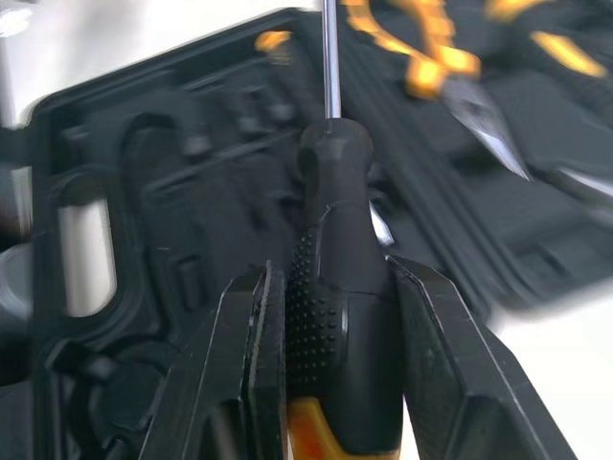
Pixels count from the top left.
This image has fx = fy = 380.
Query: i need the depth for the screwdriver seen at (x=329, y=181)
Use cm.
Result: Depth: 9.5 cm.
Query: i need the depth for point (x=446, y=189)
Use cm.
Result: Depth: 17.4 cm.
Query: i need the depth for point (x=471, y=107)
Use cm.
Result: Depth: 19.5 cm.
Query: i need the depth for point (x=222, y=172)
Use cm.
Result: Depth: 20.9 cm.
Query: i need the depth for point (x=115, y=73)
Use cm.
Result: Depth: 24.2 cm.
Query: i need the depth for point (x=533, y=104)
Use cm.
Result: Depth: 19.1 cm.
